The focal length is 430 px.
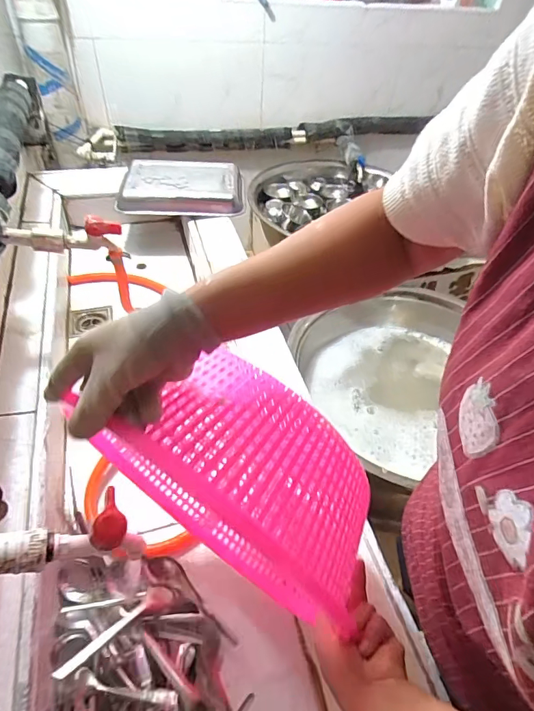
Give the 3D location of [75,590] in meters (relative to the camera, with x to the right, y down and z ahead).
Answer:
(-0.264, 0.326, 0.613)

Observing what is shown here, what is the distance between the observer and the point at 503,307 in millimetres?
232

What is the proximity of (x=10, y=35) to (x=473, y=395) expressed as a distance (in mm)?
1470

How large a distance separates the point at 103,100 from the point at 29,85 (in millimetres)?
428

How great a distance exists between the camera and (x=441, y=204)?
0.931 ft

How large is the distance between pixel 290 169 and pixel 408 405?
1.098 meters

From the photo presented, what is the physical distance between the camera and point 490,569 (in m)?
0.226

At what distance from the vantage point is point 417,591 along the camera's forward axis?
516mm

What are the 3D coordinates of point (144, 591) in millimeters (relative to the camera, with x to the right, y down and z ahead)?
(-167, 324, 603)

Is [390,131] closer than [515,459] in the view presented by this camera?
No

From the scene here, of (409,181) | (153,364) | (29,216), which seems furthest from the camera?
(29,216)

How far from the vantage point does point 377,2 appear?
1.483 m

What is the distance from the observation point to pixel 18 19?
3.772ft

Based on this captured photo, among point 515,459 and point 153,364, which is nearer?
point 515,459

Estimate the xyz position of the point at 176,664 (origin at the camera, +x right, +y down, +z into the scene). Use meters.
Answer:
(-0.113, 0.386, 0.546)

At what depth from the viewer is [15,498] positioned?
603 mm

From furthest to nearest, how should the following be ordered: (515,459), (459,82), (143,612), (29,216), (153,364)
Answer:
(459,82)
(29,216)
(143,612)
(153,364)
(515,459)

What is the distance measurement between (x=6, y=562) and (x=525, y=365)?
16.82 inches

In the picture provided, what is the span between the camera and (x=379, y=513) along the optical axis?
122.3 cm

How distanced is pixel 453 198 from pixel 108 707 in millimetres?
661

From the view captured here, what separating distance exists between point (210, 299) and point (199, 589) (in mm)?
497

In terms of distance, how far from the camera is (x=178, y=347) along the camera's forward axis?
1.088ft

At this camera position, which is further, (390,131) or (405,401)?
(390,131)
